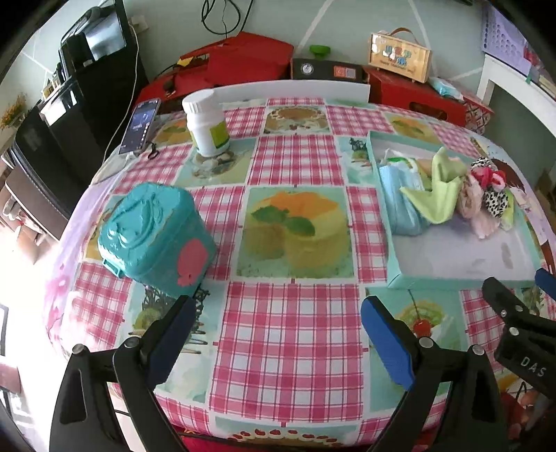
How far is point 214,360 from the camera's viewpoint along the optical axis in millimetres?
154

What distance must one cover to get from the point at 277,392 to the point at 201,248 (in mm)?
137

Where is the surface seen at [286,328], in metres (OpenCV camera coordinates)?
(0.008, 0.075, 0.168)

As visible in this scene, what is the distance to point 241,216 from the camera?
23.5 cm

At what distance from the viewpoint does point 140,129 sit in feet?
1.168

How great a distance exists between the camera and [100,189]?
301mm

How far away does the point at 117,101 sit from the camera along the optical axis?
0.427 m

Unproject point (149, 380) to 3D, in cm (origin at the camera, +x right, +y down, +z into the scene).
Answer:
(-4.6, 5.1, 5.4)

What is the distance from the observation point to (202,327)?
17.3 cm

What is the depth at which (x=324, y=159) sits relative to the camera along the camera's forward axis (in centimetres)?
27.7

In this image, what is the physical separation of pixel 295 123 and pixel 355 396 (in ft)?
1.285

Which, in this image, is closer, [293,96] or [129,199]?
[129,199]

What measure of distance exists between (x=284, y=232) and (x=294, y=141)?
0.562 feet

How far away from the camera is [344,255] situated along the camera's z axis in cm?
19.8

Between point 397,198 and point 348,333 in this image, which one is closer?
point 348,333

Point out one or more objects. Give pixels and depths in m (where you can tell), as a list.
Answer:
- teal plastic case (156, 236): 0.127 m
- phone (140, 126): 0.358 m
- leopard-print scrunchie (498, 203)
- white pill bottle (208, 126): 0.258 m
- green cloth (439, 194): 0.158 m
- shallow teal box lid (393, 249): 0.161 m

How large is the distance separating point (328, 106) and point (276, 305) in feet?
1.291
